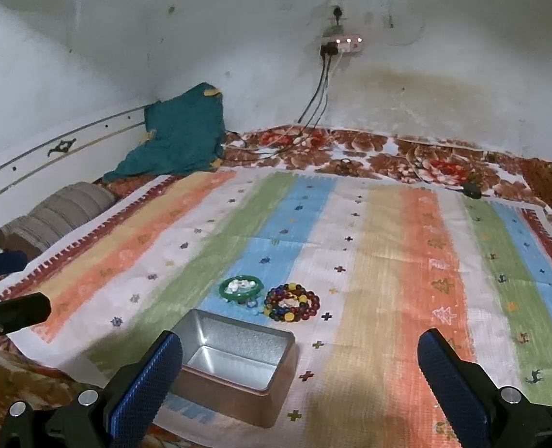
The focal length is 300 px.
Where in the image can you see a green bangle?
(241, 287)

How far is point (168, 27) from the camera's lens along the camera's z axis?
1.20m

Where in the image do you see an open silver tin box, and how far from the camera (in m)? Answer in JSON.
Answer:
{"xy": [236, 373], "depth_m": 0.337}

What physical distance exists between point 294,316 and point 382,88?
0.98 m

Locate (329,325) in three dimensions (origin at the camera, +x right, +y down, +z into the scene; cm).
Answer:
(7.6, 14.6, 40.5)

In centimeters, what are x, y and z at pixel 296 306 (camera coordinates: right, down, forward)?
(3.0, 12.8, 44.8)

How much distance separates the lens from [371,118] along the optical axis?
1104 millimetres

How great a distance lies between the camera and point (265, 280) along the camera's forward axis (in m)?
0.51

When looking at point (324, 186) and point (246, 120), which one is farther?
point (246, 120)

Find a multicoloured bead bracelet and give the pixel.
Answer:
(292, 303)

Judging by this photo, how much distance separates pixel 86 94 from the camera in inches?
40.21

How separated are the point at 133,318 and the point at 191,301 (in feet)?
0.35

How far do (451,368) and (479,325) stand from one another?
1.320ft

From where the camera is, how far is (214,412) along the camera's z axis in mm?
280

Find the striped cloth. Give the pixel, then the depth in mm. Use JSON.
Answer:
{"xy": [402, 276], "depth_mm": 485}

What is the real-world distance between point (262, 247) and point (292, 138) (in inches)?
28.84

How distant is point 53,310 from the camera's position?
43.5 centimetres

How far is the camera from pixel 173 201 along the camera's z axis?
2.739 feet

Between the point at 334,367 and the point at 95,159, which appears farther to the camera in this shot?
the point at 95,159

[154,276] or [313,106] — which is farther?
[313,106]

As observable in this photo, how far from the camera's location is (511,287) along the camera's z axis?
0.43m
